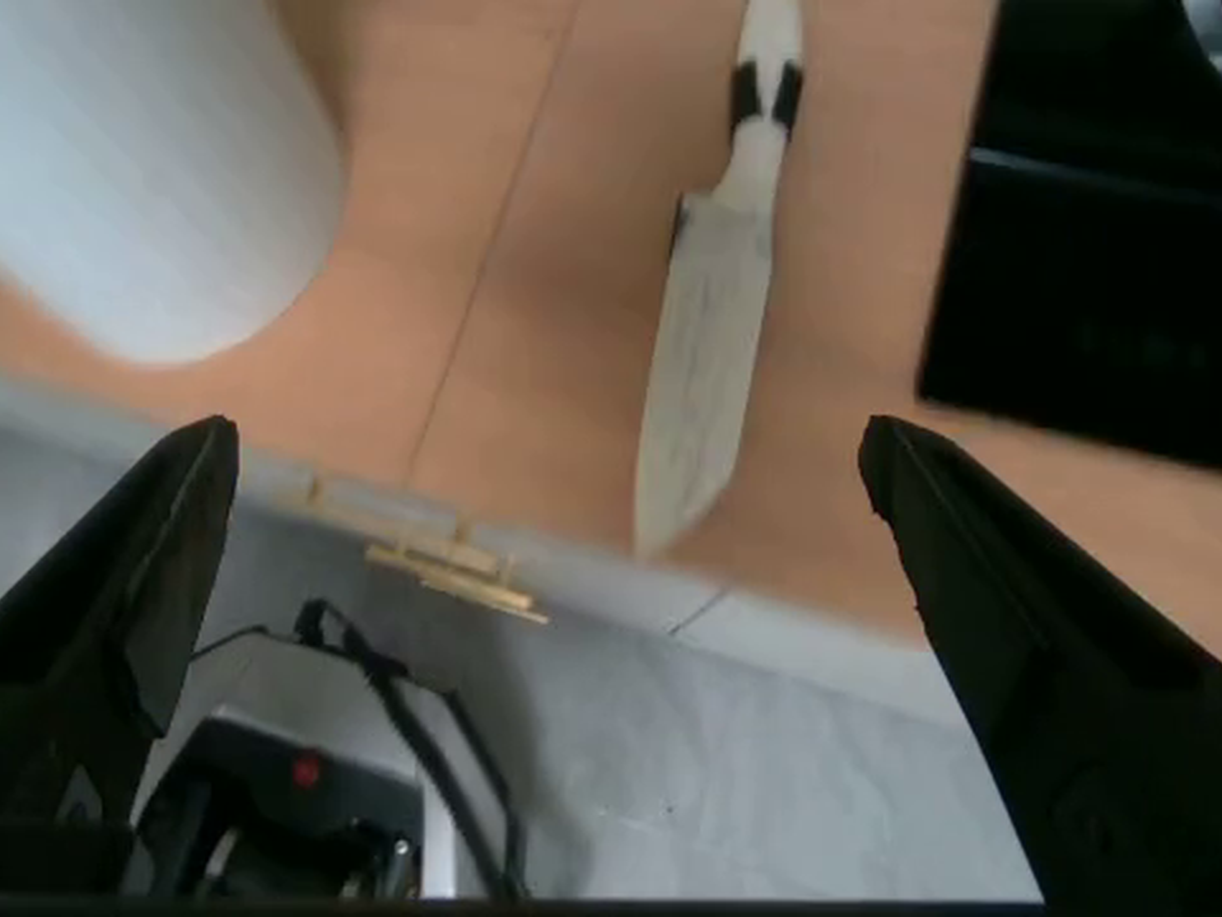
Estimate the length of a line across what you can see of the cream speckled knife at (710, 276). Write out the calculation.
Real size ≈ 4.5 cm
Edges: (670, 269), (768, 286)
Apparent size = √((768 − 670)² + (286 − 269)²) = 99 px
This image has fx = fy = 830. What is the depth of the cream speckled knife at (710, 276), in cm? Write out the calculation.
Distance = focal length × real size / apparent size = 830 × 4.5 / 99 = 37.7 cm
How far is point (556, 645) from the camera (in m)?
1.16
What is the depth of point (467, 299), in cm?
40.9
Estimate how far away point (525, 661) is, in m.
1.16
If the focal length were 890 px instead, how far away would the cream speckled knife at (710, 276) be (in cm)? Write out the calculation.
Distance = focal length × real size / apparent size = 890 × 4.5 / 99 = 40.5 cm
